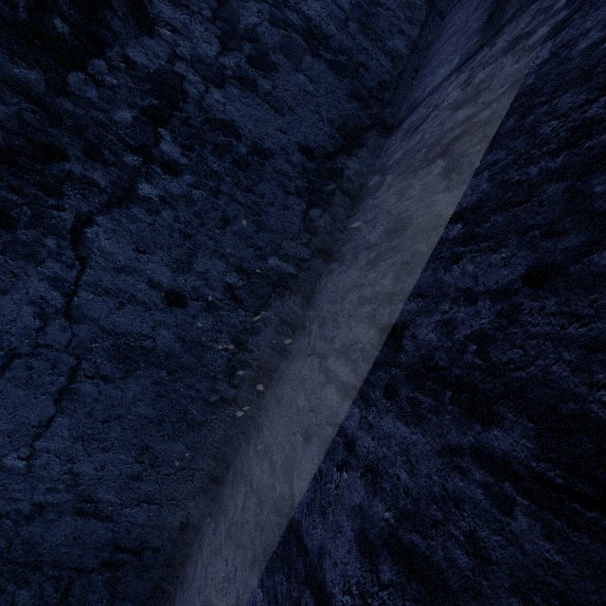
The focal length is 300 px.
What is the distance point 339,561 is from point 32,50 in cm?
354

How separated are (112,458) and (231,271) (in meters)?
1.81

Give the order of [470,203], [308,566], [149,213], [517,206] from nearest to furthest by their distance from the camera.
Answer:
[517,206] → [308,566] → [470,203] → [149,213]

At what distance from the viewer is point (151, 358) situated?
2.54m

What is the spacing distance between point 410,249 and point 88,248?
7.94 feet

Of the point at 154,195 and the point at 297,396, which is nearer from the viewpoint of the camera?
the point at 297,396

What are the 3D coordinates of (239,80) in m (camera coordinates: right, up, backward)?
(-0.58, 2.03, -2.77)

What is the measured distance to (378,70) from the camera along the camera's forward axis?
3209 millimetres

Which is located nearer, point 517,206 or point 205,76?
point 517,206

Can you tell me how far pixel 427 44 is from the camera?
3395 millimetres

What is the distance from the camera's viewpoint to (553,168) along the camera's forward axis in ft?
3.59

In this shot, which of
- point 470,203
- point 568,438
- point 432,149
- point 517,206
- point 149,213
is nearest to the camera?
point 568,438

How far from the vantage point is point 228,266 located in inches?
108

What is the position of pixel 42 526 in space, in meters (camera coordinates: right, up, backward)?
(-1.99, -1.70, -2.31)

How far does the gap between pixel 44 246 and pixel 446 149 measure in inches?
117

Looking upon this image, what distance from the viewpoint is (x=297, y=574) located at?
4.22 ft

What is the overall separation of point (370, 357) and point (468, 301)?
0.57 metres

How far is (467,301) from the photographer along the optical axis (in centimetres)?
116

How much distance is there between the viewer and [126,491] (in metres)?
2.47

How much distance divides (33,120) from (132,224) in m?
0.94

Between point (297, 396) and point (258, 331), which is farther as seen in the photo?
point (258, 331)

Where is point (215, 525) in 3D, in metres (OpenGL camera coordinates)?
(-0.69, -1.76, -2.38)

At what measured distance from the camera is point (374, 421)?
4.29 feet
